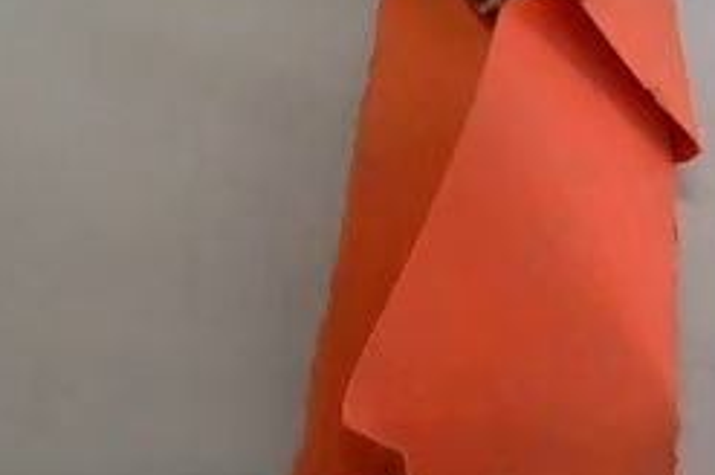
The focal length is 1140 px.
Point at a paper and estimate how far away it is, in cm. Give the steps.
Location: (528, 302)
Endpoints: (342, 229), (675, 292)
Apparent size = sqrt((675 - 342)**2 + (292 - 229)**2) = 339 px
Real size ~ 3.7 cm
Distance = focal length * real size / apparent size = 1140 * 3.7 / 339 = 12.4 cm
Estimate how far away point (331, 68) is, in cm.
13.3
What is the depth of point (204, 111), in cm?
12.5
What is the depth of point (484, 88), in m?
0.121
